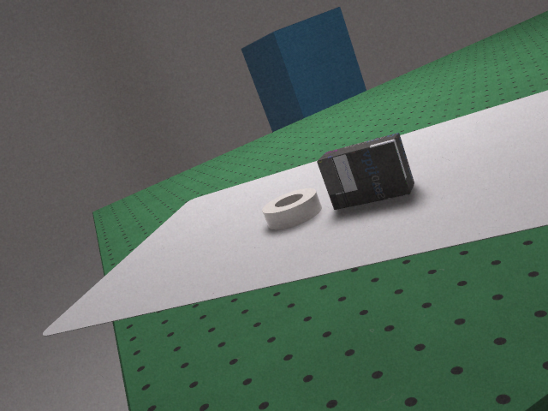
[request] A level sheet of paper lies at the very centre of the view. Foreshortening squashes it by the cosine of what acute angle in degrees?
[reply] Roughly 75°.
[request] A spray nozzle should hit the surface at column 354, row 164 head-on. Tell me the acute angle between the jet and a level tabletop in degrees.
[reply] Roughly 0°.
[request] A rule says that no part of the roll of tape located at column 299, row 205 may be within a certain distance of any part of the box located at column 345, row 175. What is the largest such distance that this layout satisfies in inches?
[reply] Roughly 0.7 inches.
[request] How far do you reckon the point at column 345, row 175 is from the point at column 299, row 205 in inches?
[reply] Roughly 2.2 inches.
